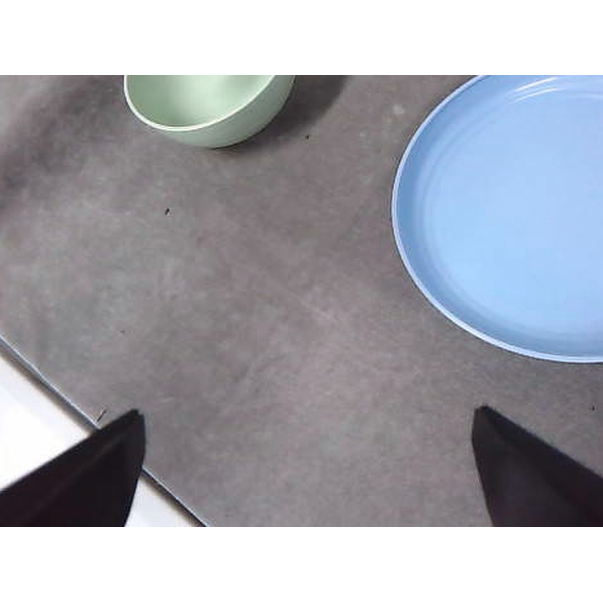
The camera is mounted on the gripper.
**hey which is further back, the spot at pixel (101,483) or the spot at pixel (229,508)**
The spot at pixel (229,508) is deeper.

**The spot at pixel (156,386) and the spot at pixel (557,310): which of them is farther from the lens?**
The spot at pixel (156,386).

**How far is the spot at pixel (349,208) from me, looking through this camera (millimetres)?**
Its depth is about 392 millimetres.

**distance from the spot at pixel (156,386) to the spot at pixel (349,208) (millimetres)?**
Roughly 176 millimetres.

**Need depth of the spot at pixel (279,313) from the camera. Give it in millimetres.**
381 millimetres from the camera.

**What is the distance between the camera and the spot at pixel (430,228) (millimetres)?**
Looks like 366 millimetres.

